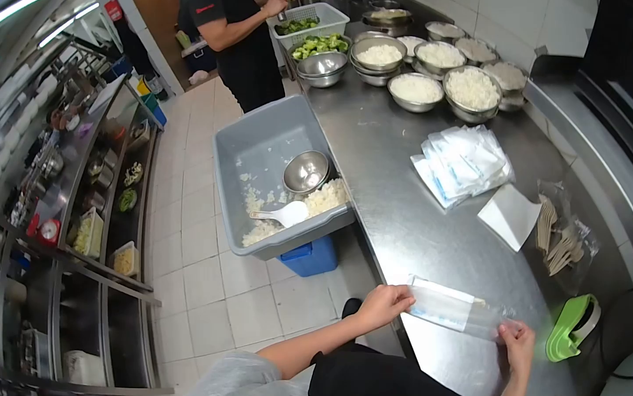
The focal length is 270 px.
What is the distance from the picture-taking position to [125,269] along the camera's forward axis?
138.8 centimetres

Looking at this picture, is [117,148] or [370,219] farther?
[117,148]

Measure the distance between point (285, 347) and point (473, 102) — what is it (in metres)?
0.70

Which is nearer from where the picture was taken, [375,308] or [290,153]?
[375,308]

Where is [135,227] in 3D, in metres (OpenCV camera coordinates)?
(-1.334, 0.166, 1.647)

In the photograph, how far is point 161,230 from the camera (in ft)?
5.78

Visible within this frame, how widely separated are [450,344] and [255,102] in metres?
1.34

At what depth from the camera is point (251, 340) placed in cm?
125.1

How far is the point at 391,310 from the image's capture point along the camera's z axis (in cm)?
42.1

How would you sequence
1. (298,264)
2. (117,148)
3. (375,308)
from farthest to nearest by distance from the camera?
(117,148) → (298,264) → (375,308)

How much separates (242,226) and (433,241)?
0.60 m

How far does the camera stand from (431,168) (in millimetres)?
595

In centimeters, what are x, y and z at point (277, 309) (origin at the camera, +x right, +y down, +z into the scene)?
(-21.5, 57.7, 132.1)

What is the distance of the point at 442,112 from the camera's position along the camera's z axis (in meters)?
0.74

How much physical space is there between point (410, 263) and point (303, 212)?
1.288ft

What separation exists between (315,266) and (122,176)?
179.1 cm

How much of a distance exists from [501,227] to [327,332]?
45.0 cm

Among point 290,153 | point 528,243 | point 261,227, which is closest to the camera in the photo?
point 528,243

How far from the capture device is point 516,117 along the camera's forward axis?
72.9 centimetres

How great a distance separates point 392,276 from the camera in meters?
0.51

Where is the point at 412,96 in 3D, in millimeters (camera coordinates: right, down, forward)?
(266, -296, 699)

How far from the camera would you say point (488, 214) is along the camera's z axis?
0.54 metres
